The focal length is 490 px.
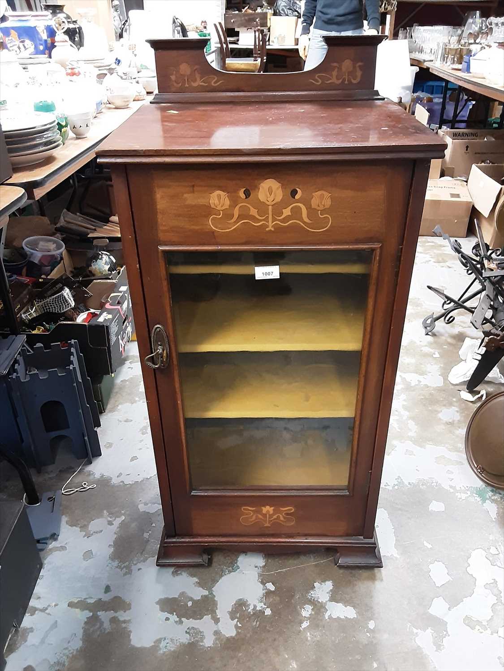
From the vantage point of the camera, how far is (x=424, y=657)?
117cm

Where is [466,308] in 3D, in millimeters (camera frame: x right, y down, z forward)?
(953, -119, 2193)

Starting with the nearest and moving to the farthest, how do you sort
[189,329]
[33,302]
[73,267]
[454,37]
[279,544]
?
[189,329]
[279,544]
[33,302]
[73,267]
[454,37]

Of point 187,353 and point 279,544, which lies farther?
point 279,544

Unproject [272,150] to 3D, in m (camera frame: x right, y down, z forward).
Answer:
(0.03, -0.31, 0.82)

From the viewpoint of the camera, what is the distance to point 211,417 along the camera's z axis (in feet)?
4.02

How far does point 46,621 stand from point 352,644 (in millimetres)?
763

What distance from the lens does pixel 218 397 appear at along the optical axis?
1239mm

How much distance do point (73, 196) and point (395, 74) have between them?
2687 millimetres

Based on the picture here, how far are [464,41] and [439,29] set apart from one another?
1.54ft

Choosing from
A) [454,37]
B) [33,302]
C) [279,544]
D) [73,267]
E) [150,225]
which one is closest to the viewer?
[150,225]

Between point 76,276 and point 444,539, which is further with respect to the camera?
point 76,276

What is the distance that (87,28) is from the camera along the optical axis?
2352mm

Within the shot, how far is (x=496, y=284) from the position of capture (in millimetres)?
2002

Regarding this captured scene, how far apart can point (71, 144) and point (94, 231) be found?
913 mm

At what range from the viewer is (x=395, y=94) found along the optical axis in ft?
12.9

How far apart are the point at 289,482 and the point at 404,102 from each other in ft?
12.5

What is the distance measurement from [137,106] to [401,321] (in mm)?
1783

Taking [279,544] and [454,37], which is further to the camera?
[454,37]

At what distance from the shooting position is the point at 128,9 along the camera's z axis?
4.95 meters

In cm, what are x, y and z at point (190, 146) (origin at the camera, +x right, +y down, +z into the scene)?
(-10, -32, 83)

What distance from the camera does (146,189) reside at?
0.88 meters

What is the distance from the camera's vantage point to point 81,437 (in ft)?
5.44
